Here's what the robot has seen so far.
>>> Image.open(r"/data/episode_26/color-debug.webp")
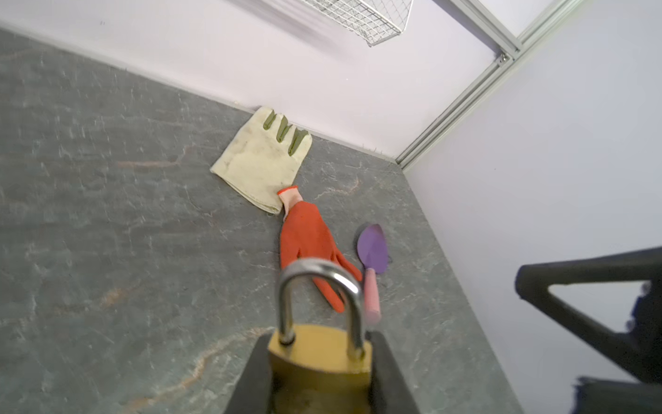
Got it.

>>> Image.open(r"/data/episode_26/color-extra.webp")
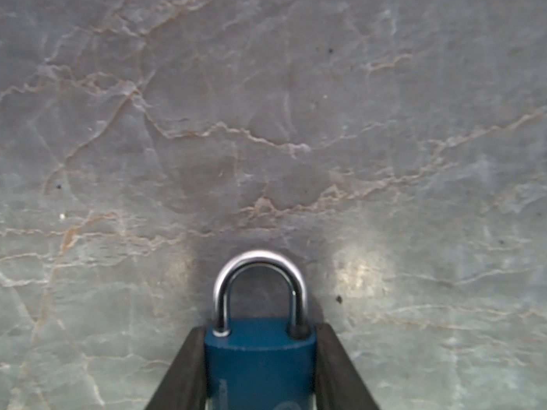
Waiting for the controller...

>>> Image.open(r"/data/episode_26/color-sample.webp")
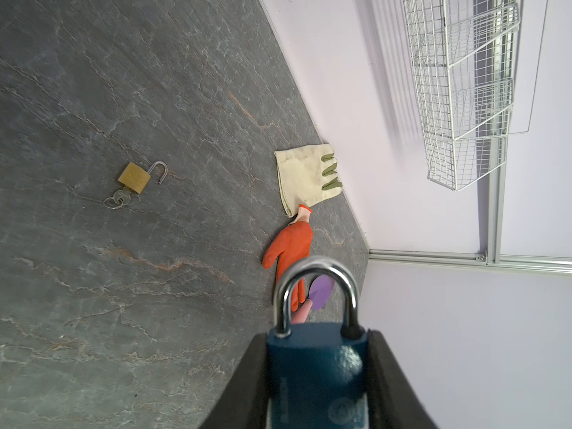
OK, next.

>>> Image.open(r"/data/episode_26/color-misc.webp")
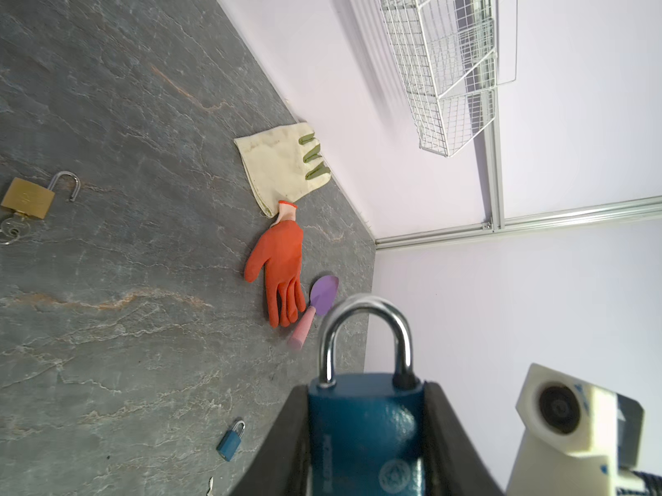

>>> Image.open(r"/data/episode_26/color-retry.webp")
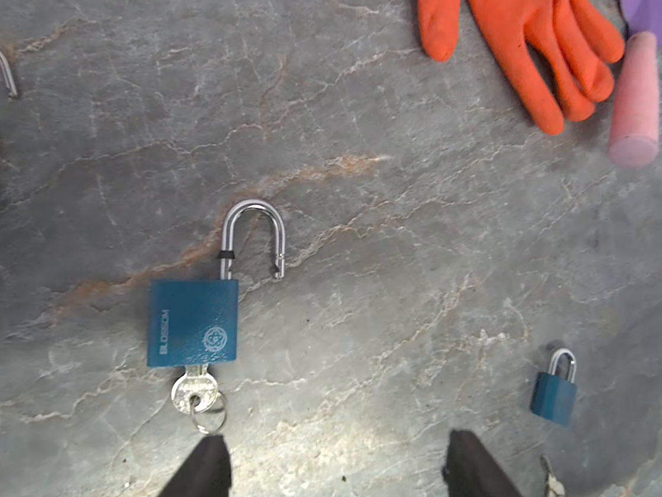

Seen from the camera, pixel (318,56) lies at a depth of 21 centimeters.
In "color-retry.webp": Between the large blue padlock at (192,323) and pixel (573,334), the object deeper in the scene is pixel (573,334).
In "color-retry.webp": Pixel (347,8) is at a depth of 22 centimeters.
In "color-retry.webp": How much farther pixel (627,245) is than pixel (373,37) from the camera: 6 centimeters.
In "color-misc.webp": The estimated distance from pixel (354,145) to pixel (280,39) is 25 centimeters.
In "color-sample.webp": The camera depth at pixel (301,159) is 53 centimeters.
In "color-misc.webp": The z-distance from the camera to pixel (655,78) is 42 centimeters.
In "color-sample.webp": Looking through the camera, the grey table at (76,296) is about 26 centimeters away.
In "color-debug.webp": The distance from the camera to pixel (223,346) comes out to 37 centimeters.
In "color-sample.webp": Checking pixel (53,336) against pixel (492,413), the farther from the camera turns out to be pixel (492,413).
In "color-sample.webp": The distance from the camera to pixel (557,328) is 55 centimeters.
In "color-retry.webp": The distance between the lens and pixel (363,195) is 22 centimeters.
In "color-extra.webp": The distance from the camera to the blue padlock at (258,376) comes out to 8 centimeters.
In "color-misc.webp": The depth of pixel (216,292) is 40 centimeters.
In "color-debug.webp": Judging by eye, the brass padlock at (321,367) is 8 centimeters from the camera.
